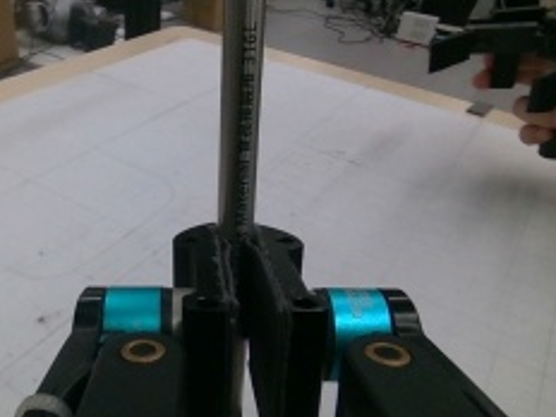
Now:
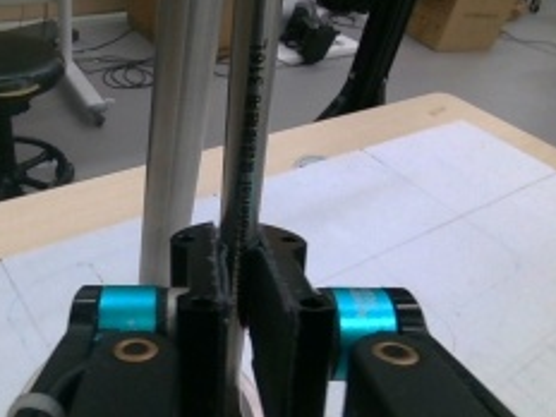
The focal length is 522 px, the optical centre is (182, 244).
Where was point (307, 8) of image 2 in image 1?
[84, 8]
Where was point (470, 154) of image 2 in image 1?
[195, 60]
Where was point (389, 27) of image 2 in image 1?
[146, 0]
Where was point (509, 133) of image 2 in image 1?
hidden
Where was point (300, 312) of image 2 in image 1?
on the gripper
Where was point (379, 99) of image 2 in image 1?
hidden
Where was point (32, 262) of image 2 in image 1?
out of view
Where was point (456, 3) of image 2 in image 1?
out of view
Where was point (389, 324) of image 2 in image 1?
on the gripper
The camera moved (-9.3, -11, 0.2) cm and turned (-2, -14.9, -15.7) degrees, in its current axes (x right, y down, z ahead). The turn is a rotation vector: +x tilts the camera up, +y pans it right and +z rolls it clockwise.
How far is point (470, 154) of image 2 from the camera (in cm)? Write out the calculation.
Match in image 1: (195, 60)
Lens distortion: small
Without the rotation = (195, 60) rotated by (2, 14.9, 15.7) degrees = (391, 59)
Shift in y = 59 - 154 = -95 px
Pixels from centre = 59 - 244 = -185 px
Depth = (focal length * move down - pixels from centre * move ahead) / shift = (522 * (-11) - (-185) * 0.2) / (-95) = (-5742 - (-37)) / (-95) = -5705 / (-95) = 60.1 cm
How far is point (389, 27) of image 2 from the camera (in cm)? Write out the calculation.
Match in image 1: (146, 0)
Lens distortion: small
Without the rotation = (146, 0) rotated by (2, 14.9, 15.7) degrees = (356, -13)
Shift in y = -13 - 27 = -40 px
Pixels from centre = -13 - 244 = -257 px
Depth = (focal length * move down - pixels from centre * move ahead) / shift = (522 * (-11) - (-257) * 0.2) / (-40) = (-5742 - (-51.4)) / (-40) = -5690.6 / (-40) = 142.3 cm
